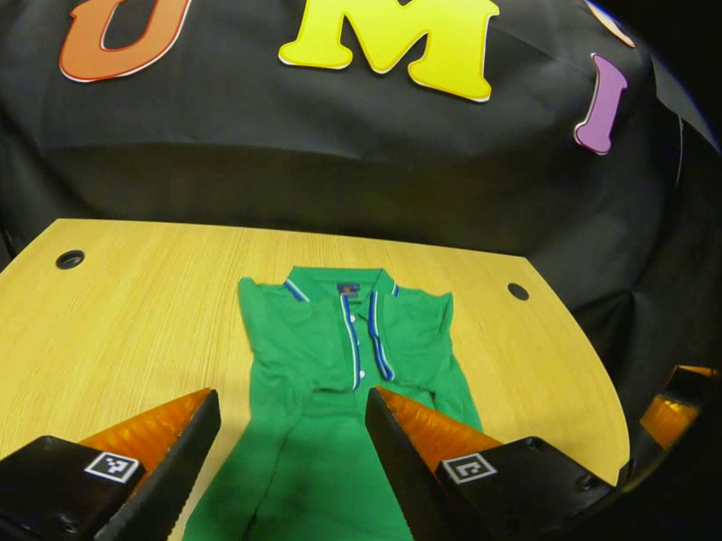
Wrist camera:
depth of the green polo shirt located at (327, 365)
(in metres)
0.29 metres
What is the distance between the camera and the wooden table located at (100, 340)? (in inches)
8 inches
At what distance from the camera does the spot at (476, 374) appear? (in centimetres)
32 centimetres
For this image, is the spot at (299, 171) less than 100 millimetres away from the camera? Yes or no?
No
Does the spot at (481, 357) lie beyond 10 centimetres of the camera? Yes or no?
Yes
